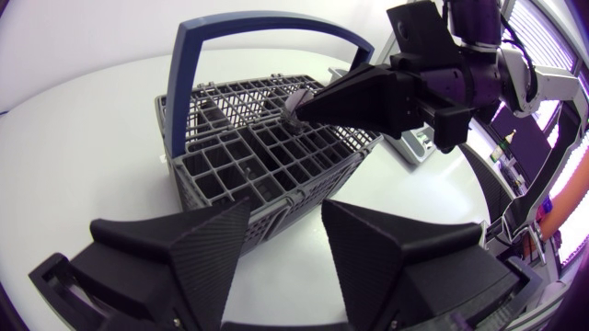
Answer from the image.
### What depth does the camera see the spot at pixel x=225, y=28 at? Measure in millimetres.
92 millimetres

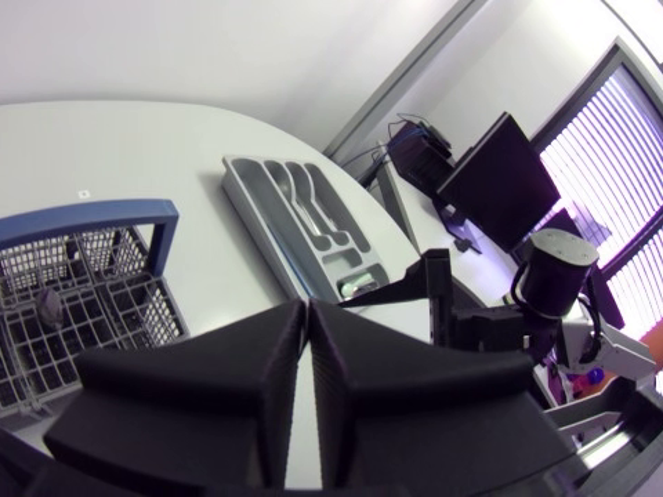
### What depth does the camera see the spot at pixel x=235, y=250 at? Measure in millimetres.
499 millimetres

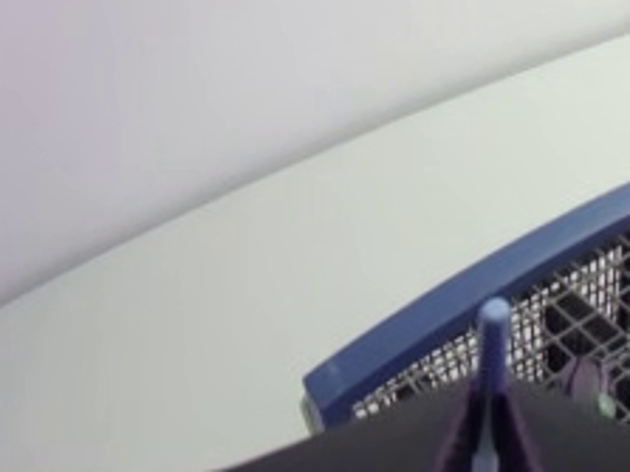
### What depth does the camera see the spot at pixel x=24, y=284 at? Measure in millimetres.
688 millimetres

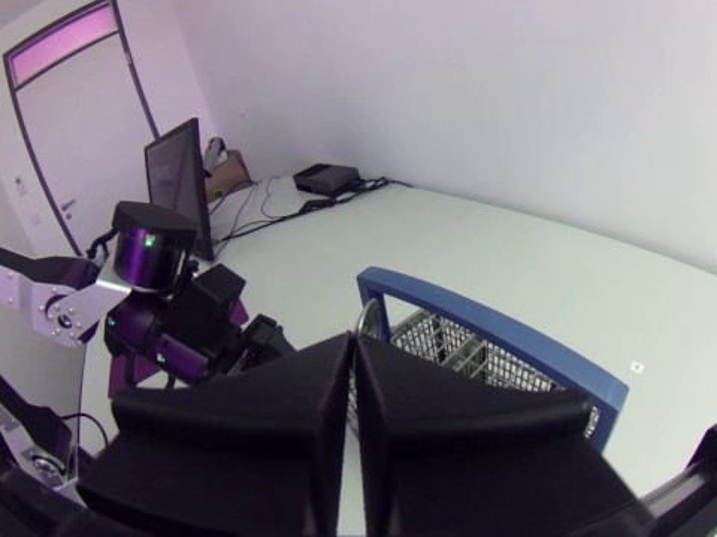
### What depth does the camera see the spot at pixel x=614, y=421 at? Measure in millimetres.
116 millimetres

